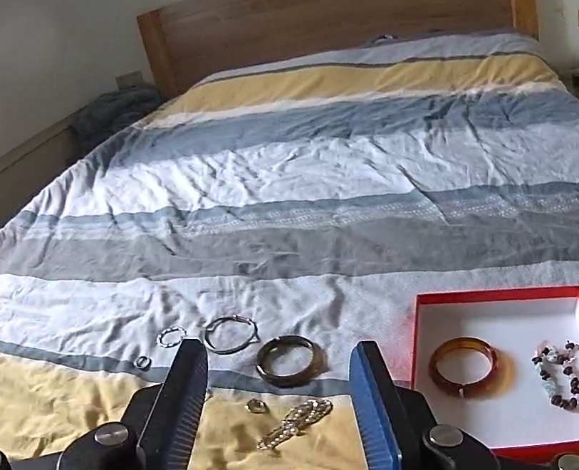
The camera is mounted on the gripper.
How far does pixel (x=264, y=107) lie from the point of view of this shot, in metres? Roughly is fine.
1.5 meters
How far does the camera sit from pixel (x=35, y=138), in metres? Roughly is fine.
1.8 meters
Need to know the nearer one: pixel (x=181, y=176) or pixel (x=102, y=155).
pixel (x=181, y=176)
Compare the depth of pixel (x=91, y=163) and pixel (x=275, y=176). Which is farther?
pixel (x=91, y=163)
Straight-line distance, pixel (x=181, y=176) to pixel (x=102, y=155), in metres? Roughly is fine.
0.5 meters
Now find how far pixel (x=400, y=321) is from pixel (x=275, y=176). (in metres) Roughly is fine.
0.6 meters
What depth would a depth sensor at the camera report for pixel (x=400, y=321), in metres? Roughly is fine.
0.5 meters
